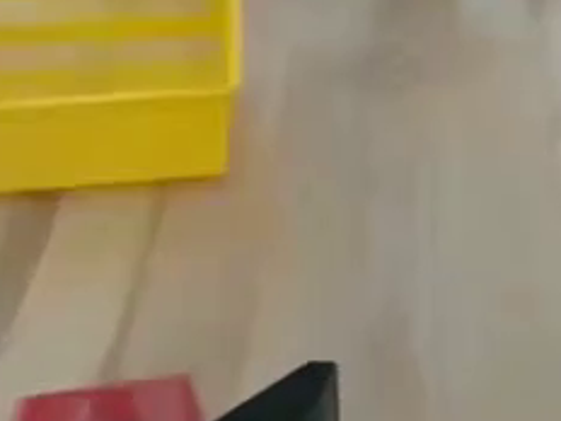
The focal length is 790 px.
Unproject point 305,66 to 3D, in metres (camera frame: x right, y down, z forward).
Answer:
(0.016, -0.078, 0.439)

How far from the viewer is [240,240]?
0.349m

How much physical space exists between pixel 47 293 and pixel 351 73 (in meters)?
0.194

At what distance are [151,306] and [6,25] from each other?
0.190 meters

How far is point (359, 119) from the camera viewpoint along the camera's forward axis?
0.401 m

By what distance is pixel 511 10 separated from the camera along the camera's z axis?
0.464 meters

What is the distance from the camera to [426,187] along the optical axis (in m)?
0.361

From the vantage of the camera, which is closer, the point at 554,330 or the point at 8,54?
the point at 554,330

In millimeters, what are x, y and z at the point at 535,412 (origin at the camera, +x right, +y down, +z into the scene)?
(93, 74, 271)

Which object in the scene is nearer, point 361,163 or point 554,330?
point 554,330

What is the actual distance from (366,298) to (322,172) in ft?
0.261

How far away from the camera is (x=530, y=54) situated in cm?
43.0

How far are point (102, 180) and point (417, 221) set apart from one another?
0.143 meters

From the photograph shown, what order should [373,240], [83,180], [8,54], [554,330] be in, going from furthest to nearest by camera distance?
[8,54]
[83,180]
[373,240]
[554,330]

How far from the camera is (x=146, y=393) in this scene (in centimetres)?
26.7

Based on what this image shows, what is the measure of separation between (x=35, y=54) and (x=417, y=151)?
208mm

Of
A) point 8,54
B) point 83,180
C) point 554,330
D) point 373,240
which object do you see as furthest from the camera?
point 8,54

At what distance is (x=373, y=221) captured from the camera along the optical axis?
1.147 ft

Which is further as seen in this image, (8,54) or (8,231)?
(8,54)

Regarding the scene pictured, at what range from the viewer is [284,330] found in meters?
0.312

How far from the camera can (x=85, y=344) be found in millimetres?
318

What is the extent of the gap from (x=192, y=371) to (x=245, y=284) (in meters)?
0.045

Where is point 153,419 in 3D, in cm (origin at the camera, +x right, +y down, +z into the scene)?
(-4.0, 6.7, 25.9)
